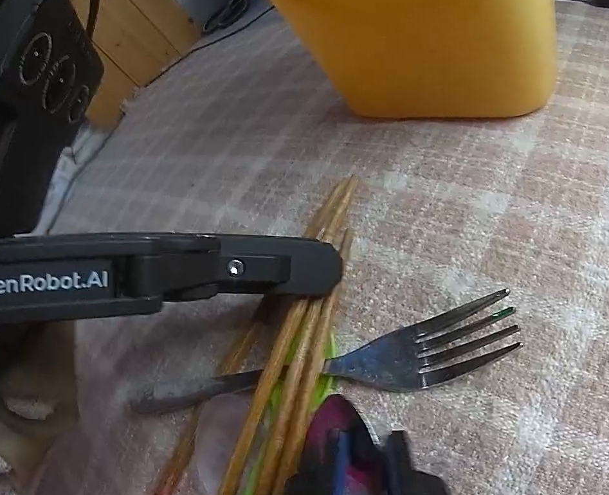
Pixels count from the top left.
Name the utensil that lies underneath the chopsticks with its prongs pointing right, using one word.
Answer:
Fork
Check if the spot at (502,87) is closer to camera than the spot at (498,291). Answer yes or no.
Answer:
No
checking depth order, the spot at (153,349) or the spot at (251,291) nearer the camera?
Answer:
The spot at (251,291)
How far away does the shiny metal spoon bowl located at (356,434) sit from the point where this was shot in centimeters?
Answer:
11.2 cm
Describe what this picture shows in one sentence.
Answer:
A black robot gripper is over some wooden chopsticks, a fork and a spoon on a checked cloth, with a yellow container behind them.
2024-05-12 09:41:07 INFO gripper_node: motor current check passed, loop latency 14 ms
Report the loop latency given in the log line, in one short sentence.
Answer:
The loop latency is 14 ms.
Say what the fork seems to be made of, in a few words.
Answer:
Shiny metal
